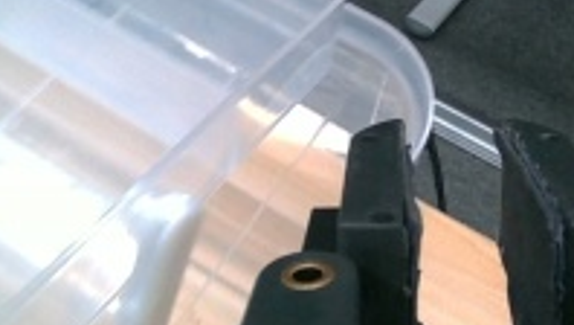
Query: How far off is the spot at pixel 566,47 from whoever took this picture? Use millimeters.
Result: Somewhere near 1365 millimeters.
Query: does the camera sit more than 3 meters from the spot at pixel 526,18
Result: No.
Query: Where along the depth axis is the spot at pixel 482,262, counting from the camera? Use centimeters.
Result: Approximately 32 centimeters.
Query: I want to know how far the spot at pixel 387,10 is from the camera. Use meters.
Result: It's about 1.39 meters away.
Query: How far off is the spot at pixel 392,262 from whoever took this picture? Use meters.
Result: Its depth is about 0.08 meters.
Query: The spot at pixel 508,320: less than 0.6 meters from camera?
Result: Yes.
